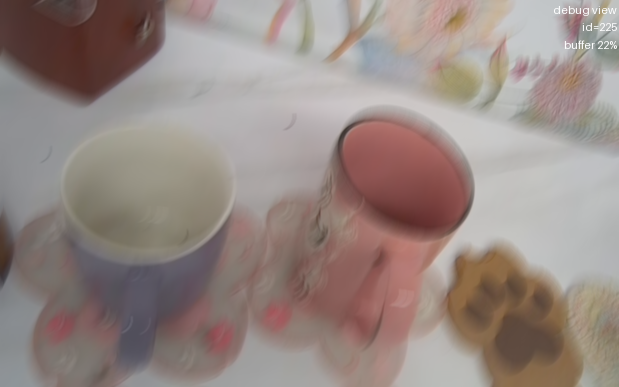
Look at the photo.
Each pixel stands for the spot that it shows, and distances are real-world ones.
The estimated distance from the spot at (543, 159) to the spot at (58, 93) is 483 mm.
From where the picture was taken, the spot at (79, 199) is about 270 mm away.
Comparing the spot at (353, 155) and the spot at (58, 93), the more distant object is the spot at (58, 93).
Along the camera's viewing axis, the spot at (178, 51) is 467 mm out.
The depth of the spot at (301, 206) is 395 mm.
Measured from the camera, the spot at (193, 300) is 313 mm away.
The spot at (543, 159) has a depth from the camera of 520 mm.
